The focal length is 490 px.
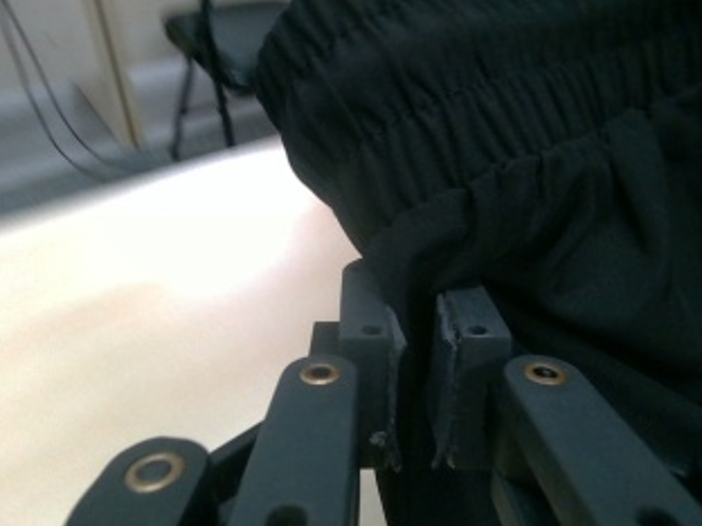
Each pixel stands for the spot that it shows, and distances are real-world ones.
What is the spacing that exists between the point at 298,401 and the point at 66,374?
10.17 inches

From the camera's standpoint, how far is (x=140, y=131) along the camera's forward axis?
4.814ft

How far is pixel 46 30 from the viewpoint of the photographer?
1178mm

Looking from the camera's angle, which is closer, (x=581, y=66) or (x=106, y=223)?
(x=581, y=66)

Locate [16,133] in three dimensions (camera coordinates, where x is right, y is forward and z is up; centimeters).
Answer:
(-85.8, 126.0, 33.3)

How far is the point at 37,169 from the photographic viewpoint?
4.398 ft

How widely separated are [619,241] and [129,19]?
1.47 m

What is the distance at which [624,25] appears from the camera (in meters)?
0.11

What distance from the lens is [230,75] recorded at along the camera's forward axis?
108.3cm

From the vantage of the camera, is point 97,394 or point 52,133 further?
point 52,133

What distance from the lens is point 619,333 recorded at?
11.5 cm

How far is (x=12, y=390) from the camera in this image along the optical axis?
261mm

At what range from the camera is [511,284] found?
0.357ft

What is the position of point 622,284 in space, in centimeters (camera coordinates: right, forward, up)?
(6.5, 11.5, -0.5)

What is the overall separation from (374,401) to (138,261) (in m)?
0.29

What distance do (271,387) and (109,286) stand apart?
0.13m

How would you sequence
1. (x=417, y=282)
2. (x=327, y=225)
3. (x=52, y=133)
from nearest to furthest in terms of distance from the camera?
1. (x=417, y=282)
2. (x=327, y=225)
3. (x=52, y=133)

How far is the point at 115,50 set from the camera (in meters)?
1.29

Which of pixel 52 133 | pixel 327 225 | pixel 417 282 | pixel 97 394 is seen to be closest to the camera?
pixel 417 282

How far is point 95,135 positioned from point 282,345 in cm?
136.2

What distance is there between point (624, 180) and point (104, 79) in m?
1.49

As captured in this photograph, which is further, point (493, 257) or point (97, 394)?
point (97, 394)

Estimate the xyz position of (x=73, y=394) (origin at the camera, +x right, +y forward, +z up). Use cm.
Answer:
(-14.9, 26.2, -7.1)
